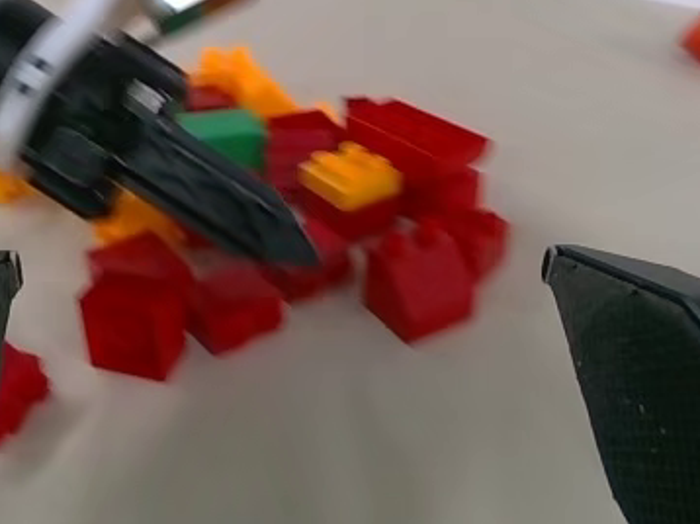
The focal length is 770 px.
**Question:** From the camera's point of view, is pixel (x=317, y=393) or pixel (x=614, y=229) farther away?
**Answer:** pixel (x=614, y=229)

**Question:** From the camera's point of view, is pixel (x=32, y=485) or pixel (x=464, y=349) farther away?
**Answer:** pixel (x=464, y=349)

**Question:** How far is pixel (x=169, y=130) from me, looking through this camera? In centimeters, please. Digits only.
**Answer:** 25.6

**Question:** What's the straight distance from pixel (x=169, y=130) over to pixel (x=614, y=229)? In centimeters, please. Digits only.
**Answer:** 20.8

